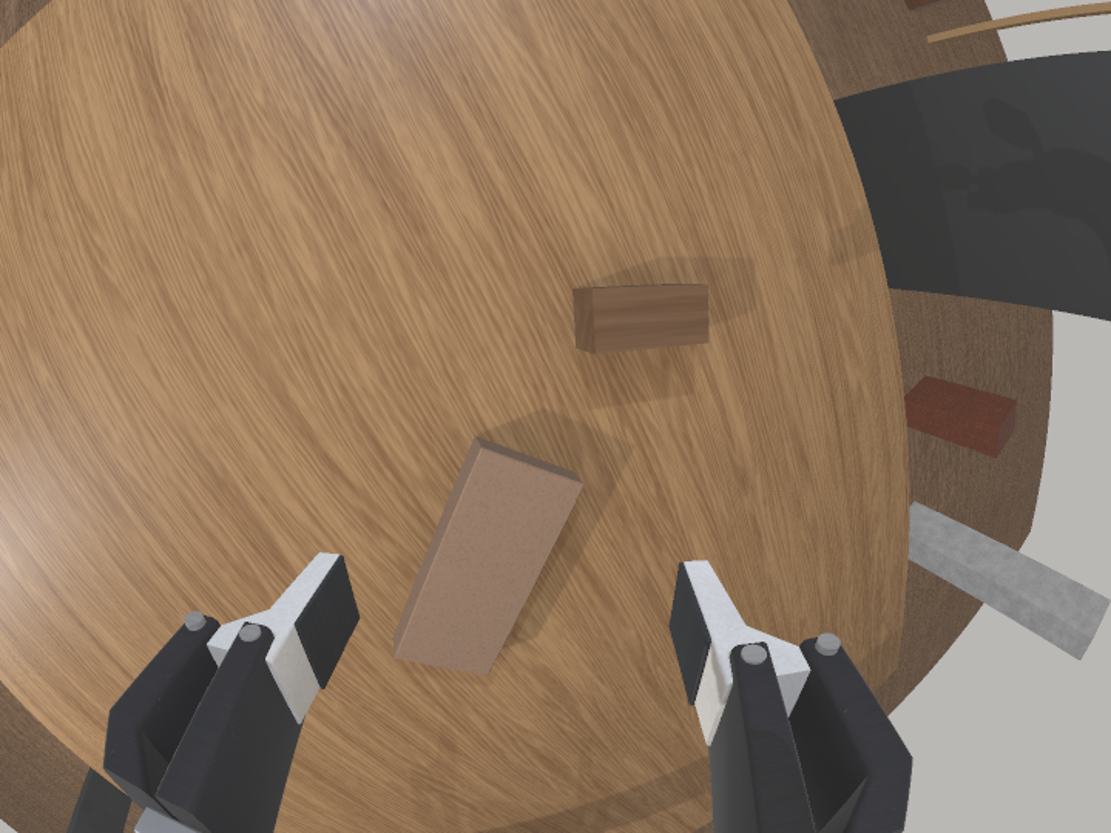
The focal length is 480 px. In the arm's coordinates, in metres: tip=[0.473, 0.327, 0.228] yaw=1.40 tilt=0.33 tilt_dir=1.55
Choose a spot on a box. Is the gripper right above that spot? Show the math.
Box: at (485, 557)
Spot straight below the gripper: (440, 420)
Gap right in the image ≈ 0.016 m
Gap up in the image ≈ -0.074 m
Image right, in the arm's axes = (cos(yaw), sin(yaw)) = (cos(1.40), sin(1.40)) = (0.170, 0.985)
Image up, in the arm's axes = (-sin(yaw), cos(yaw)) = (-0.985, 0.170)
Move = gap right × image right + gap up × image up = 0.016 × (0.170, 0.985) + (-0.074) × (-0.985, 0.170) = (0.076, 0.003) m
Goal = tip + move = (0.473, 0.327) + (0.076, 0.003) = (0.549, 0.330) m
Distance to move = √(0.076² + 0.003²) = 0.076 m
Lined up (within 0.02 m)? 0.076 ≥ 0.02, so no
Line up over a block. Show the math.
Block: at (641, 317)
Spot straight below the gripper: (440, 420)
Gap right in the image ≈ 0.102 m
Gap up in the image ≈ 0.054 m
Image right, in the arm's axes = (cos(yaw), sin(yaw)) = (cos(1.40), sin(1.40)) = (0.170, 0.985)
Image up, in the arm's axes = (-sin(yaw), cos(yaw)) = (-0.985, 0.170)
Move = gap right × image right + gap up × image up = 0.102 × (0.170, 0.985) + 0.054 × (-0.985, 0.170) = (-0.036, 0.110) m
Goal = tip + move = (0.473, 0.327) + (-0.036, 0.110) = (0.437, 0.437) m
Distance to move = √((-0.036)² + 0.110²) = 0.116 m
Lined up already (within 0.02 m)? 0.116 ≥ 0.02, so no
